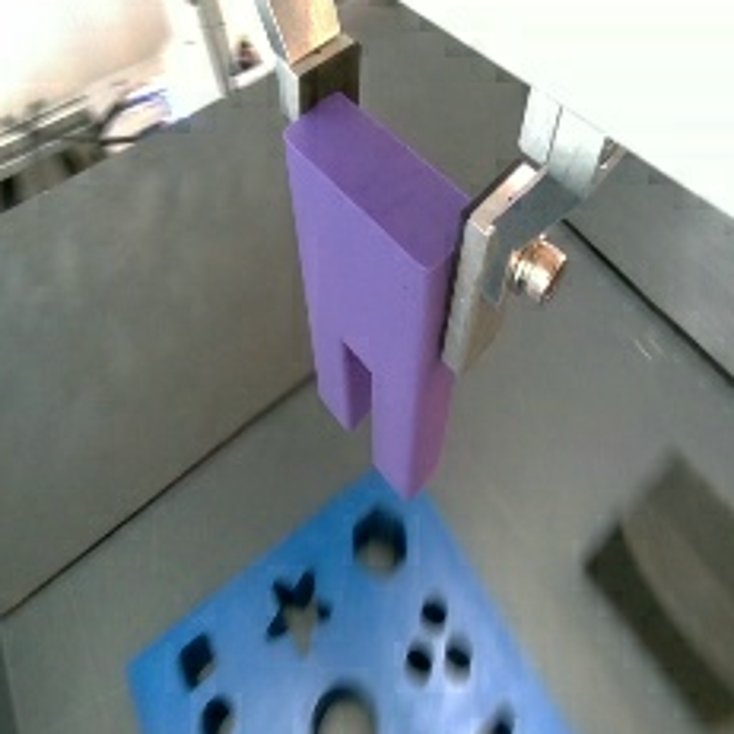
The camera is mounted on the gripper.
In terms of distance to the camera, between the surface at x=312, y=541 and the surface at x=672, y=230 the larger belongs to the surface at x=672, y=230.
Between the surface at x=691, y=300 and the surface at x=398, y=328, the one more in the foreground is the surface at x=398, y=328.
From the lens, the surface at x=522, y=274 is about 0.11 m away.
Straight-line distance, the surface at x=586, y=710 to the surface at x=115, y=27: 0.88 m.
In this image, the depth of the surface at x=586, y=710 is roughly 0.37 m.
